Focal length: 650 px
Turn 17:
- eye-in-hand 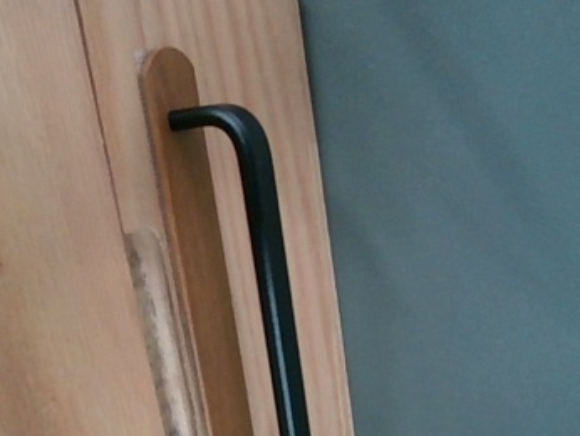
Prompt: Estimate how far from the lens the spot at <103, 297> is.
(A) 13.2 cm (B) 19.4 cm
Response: (B) 19.4 cm

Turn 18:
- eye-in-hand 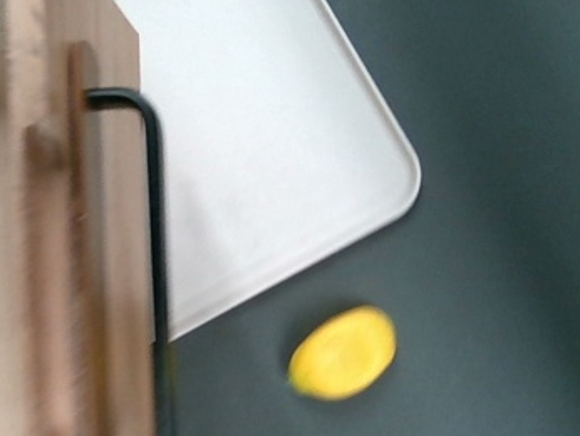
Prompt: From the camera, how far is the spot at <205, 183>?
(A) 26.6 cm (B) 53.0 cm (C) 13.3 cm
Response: (B) 53.0 cm

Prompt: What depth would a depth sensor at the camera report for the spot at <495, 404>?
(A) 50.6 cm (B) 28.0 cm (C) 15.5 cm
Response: (A) 50.6 cm

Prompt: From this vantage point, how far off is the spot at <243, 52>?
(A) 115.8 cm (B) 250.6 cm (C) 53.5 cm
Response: (C) 53.5 cm

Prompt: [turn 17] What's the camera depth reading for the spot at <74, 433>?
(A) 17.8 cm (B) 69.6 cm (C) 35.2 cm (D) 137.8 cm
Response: (A) 17.8 cm

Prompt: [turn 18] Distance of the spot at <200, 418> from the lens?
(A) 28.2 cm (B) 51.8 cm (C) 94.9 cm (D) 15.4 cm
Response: (B) 51.8 cm

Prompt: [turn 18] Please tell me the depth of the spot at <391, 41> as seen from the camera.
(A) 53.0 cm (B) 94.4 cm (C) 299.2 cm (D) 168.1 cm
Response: (A) 53.0 cm

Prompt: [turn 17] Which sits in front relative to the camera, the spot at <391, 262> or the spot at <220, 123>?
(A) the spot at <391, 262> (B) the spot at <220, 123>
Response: (B) the spot at <220, 123>

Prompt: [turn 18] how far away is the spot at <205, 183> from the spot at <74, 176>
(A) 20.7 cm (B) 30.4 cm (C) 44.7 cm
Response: (B) 30.4 cm

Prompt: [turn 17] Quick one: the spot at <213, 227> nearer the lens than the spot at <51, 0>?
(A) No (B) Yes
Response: (A) No

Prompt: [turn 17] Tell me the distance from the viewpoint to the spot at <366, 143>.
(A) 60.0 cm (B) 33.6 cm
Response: (B) 33.6 cm

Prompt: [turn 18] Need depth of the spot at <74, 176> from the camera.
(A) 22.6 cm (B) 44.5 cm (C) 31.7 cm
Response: (A) 22.6 cm

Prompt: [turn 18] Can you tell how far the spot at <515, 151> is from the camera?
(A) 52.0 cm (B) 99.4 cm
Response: (A) 52.0 cm

